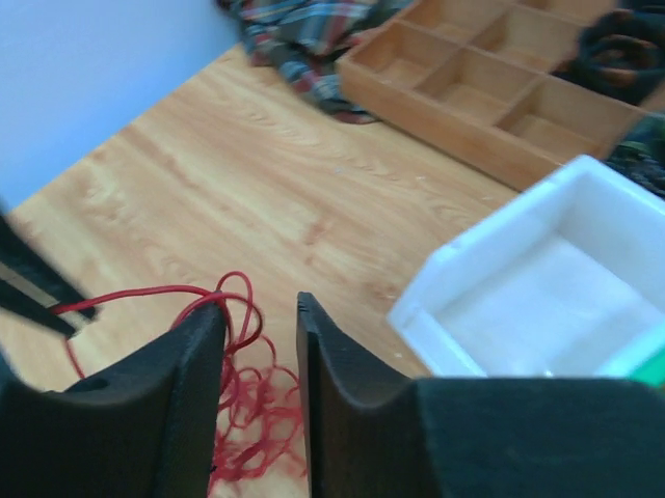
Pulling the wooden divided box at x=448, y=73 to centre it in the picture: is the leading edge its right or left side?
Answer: left
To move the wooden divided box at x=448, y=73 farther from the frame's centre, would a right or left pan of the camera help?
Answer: left
